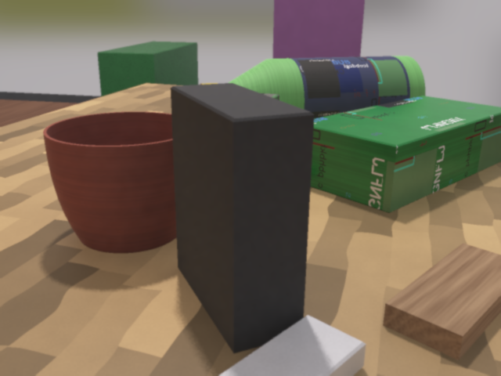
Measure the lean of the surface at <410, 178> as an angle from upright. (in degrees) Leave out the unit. 0
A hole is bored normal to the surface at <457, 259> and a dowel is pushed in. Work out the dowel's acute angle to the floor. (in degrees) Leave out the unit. 90
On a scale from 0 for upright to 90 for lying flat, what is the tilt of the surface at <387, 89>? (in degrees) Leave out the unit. 17
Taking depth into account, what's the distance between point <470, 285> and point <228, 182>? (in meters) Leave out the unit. 0.11
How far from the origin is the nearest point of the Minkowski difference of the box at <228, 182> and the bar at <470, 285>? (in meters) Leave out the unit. 0.03
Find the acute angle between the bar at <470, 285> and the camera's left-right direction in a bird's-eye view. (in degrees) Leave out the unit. 47
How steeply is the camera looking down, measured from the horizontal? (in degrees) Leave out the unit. 20
